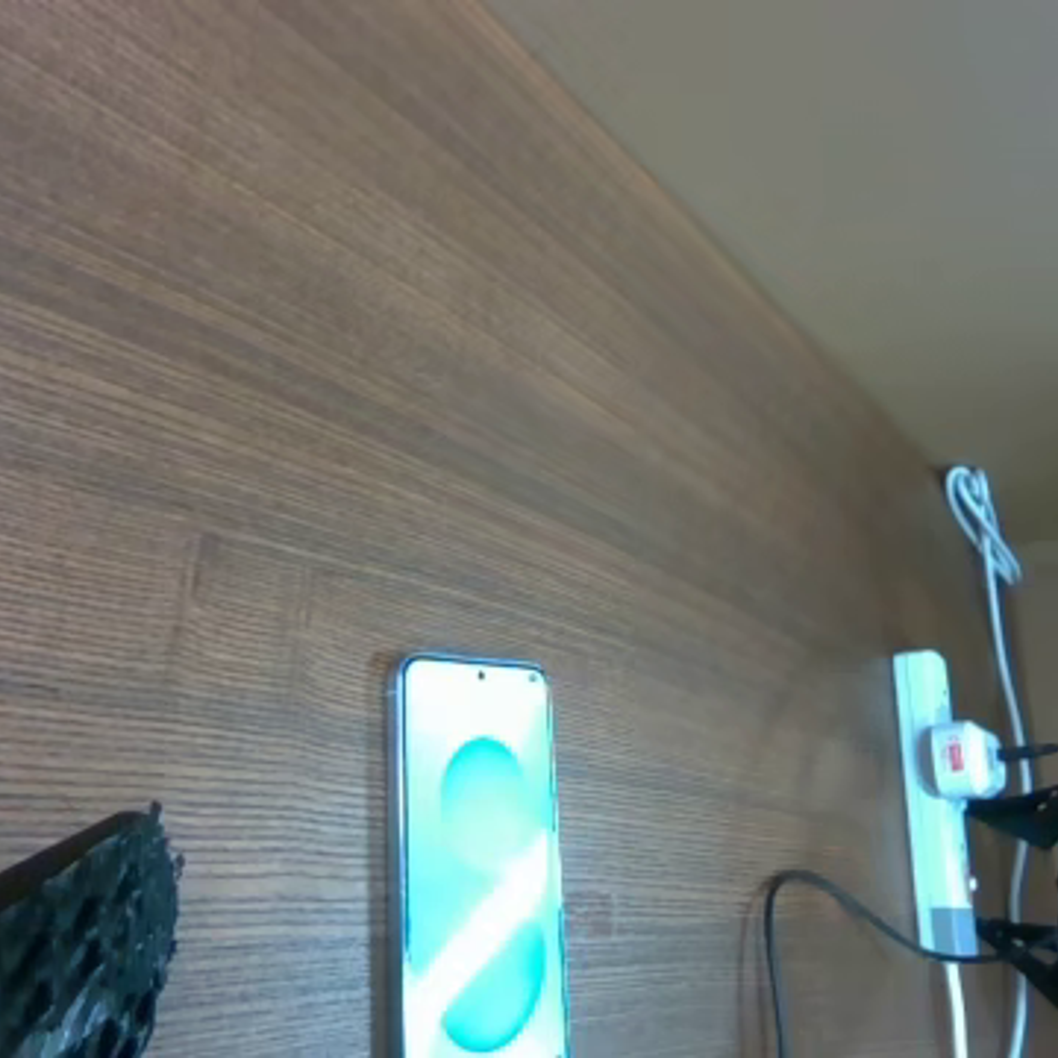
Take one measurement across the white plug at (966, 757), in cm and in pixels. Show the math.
Physical span ≈ 4.9 cm
Edges: (963, 721), (971, 797)
Span in the image = √((971 - 963)² + (797 - 721)²) = 76 px
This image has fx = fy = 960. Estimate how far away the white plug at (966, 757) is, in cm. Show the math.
Distance = focal length · physical span / span in the image = 960 · 4.9 / 76 = 61.9 cm
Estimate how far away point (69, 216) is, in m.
0.24
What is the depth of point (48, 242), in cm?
23.7
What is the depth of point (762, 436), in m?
0.58
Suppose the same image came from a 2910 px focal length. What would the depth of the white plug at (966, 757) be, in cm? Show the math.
Distance = focal length · physical span / span in the image = 2910 · 4.9 / 76 = 187.6 cm
